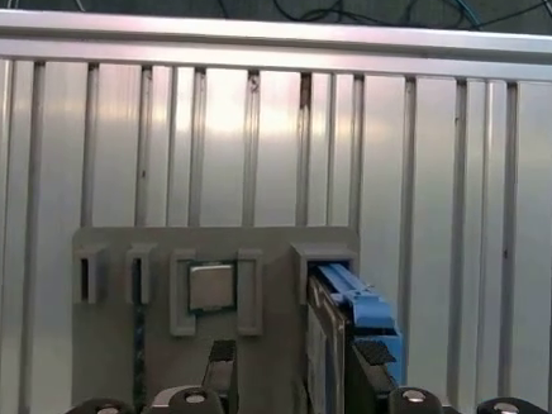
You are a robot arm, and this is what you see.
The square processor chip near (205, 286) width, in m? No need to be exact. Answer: 0.03m, roughly.
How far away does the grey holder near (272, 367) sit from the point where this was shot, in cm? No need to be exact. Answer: It's about 36cm away.
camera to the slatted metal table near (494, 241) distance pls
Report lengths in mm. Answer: It's about 383mm away.
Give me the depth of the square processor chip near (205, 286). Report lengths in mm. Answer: About 355mm.
